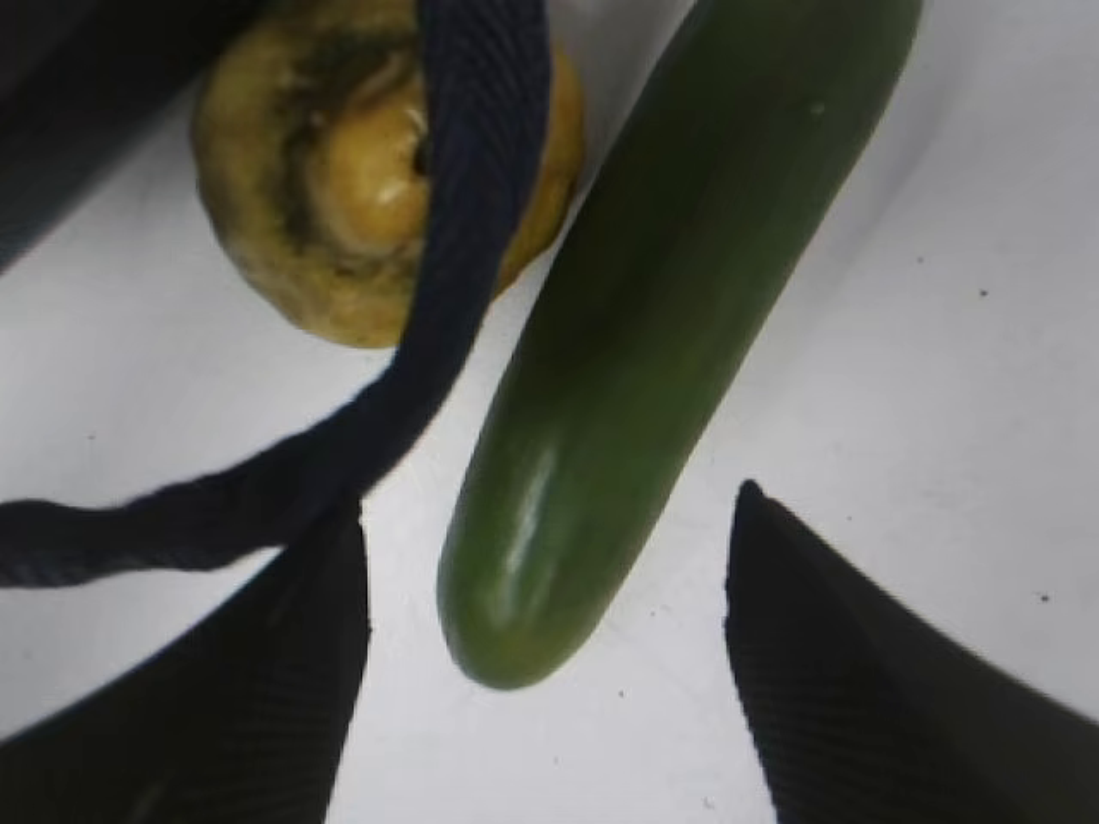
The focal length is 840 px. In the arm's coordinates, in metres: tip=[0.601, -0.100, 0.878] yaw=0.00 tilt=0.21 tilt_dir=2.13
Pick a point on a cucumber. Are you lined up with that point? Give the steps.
Cucumber: at (670, 328)
Where the gripper would land: (565, 455)
Gap right in the image ~ 0.019 m
Gap up in the image ~ 0.025 m
Image right, in the arm's axes = (cos(yaw), sin(yaw)) = (cos(0.00), sin(0.00)) = (1.000, 0.000)
Image up, in the arm's axes = (-sin(yaw), cos(yaw)) = (0.000, 1.000)
Move = gap right * image right + gap up * image up = 0.019 * (1.000, 0.000) + 0.025 * (0.000, 1.000) = (0.019, 0.025) m
Target = tip + move = (0.601, -0.100) + (0.019, 0.025) = (0.620, -0.075) m
Distance to move = sqrt(0.019**2 + 0.025**2) = 0.031 m
Lined up (within 0.02 m)? 0.031 >= 0.02, so no
